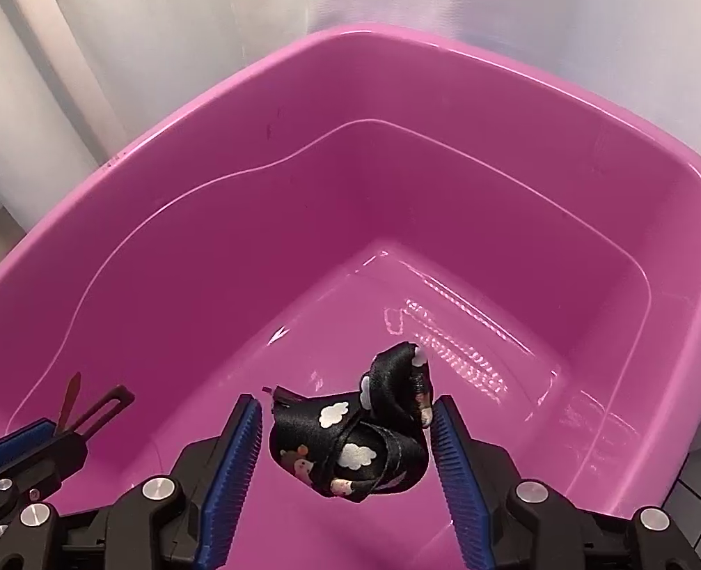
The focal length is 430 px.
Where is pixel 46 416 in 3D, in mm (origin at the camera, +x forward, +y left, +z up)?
(209, 190, -79)

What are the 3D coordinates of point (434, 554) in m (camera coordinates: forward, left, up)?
(0.225, -0.053, -0.166)

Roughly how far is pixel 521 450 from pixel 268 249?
21.9 cm

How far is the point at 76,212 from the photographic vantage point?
18.1cm

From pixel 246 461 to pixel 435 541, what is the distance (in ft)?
0.633

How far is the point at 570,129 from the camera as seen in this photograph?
0.175 metres

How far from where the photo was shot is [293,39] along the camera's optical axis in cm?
29.2

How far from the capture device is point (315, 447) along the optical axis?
99mm

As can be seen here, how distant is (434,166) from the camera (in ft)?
0.861

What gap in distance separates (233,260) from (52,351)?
0.131 meters

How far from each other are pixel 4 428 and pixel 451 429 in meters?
0.251

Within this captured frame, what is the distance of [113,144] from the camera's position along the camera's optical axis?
33.3 centimetres

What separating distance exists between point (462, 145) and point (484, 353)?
0.147 meters

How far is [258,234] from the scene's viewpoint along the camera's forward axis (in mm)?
279

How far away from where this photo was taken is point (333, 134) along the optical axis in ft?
0.896

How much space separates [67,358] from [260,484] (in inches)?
6.01

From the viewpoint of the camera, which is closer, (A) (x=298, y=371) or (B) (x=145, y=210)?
(B) (x=145, y=210)

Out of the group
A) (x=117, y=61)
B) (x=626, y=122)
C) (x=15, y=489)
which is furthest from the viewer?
(x=117, y=61)

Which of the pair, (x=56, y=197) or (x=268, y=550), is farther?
(x=56, y=197)

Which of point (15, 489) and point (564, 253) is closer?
point (15, 489)

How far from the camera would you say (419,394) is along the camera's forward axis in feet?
0.324

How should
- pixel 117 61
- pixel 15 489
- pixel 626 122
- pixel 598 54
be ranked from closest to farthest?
1. pixel 15 489
2. pixel 626 122
3. pixel 598 54
4. pixel 117 61

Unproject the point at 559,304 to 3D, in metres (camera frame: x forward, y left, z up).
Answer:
(0.248, -0.132, -0.011)
